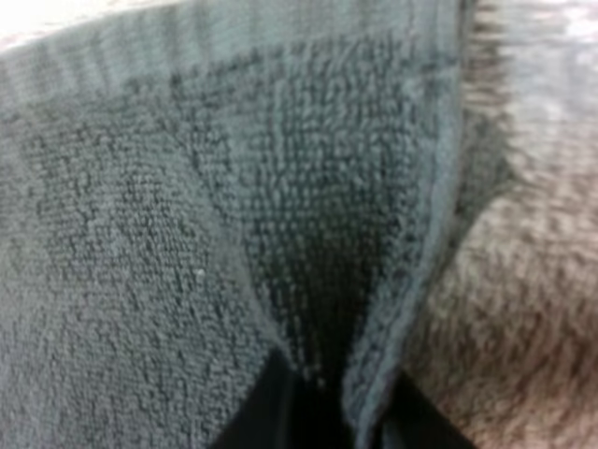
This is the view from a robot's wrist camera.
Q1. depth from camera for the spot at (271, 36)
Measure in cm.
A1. Around 10.7 cm

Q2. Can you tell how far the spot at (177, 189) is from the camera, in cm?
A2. Around 13.1 cm

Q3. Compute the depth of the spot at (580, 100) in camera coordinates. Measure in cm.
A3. Around 9.1 cm

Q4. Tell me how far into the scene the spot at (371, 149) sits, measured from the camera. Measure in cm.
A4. Around 10.2 cm

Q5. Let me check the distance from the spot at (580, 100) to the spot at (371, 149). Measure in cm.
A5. Around 3.4 cm

